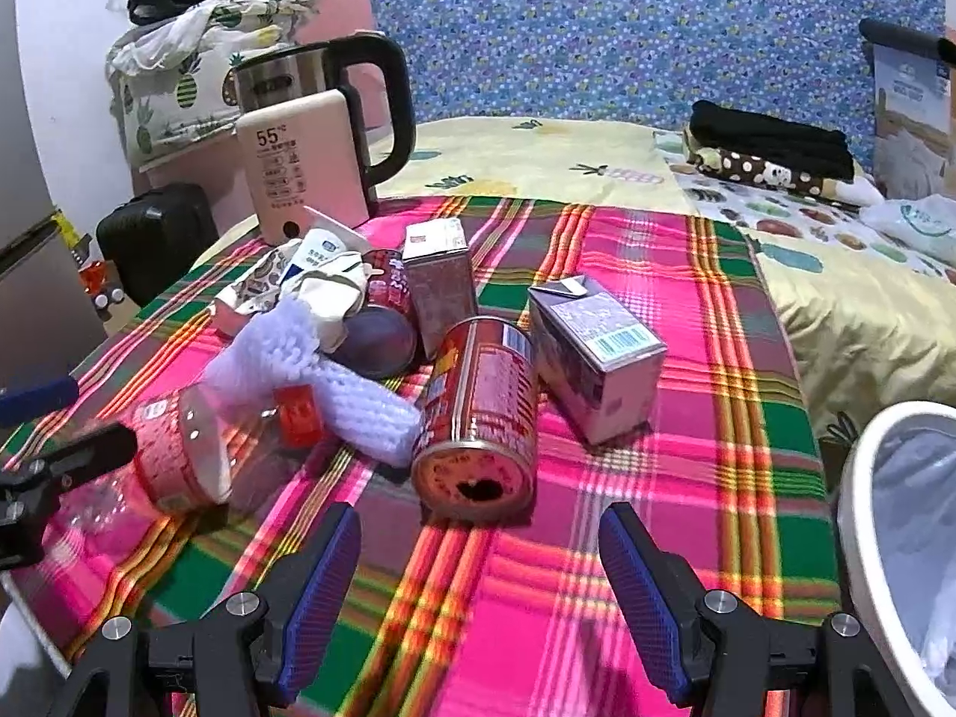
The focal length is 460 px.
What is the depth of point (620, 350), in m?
0.190
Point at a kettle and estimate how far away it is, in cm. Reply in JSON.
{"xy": [301, 128], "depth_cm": 37.6}
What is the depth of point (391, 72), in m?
0.376
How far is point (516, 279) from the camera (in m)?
0.349
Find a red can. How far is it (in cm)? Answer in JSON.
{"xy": [476, 445], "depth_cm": 16.2}
